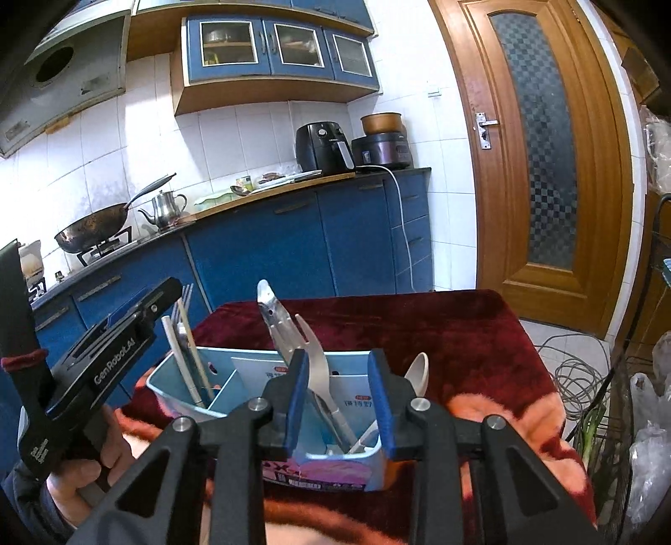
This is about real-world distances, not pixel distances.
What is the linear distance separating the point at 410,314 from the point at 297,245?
56.1 centimetres

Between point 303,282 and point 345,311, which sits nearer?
point 345,311

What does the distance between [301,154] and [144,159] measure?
747 millimetres

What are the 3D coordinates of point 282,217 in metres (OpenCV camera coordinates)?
(-0.172, -0.234, 0.784)

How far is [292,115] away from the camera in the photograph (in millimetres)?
1182

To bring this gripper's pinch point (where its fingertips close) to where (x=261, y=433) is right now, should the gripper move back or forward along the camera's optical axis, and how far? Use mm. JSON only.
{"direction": "back", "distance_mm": 63}

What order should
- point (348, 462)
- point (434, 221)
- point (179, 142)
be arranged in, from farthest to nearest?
point (434, 221), point (179, 142), point (348, 462)

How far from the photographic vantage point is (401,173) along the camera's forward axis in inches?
43.38

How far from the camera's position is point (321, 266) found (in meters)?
0.936

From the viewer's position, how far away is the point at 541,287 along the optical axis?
96.5 cm

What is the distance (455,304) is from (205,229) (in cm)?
63.5

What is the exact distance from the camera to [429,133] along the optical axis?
1.133m

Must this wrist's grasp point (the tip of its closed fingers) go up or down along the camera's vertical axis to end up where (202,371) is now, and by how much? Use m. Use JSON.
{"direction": "down", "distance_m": 0.036}

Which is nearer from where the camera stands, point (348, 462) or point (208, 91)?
point (348, 462)

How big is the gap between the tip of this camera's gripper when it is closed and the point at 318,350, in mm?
42

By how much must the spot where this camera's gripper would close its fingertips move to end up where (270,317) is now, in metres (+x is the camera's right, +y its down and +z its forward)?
(-0.048, -0.018, 0.049)

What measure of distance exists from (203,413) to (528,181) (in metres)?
1.292

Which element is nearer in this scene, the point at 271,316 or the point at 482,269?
the point at 271,316

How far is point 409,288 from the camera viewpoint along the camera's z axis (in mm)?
1372

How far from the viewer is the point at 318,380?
0.168 m

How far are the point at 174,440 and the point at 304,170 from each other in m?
1.224

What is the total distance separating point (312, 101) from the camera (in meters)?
1.227

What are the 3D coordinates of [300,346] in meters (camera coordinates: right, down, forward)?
(-0.024, 0.037, 0.169)

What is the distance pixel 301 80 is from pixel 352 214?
0.700 m

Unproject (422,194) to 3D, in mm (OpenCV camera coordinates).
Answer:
(472, -526, 1278)

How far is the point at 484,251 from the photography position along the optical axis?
1.125 metres

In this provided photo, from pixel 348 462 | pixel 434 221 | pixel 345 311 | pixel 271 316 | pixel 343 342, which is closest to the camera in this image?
pixel 348 462
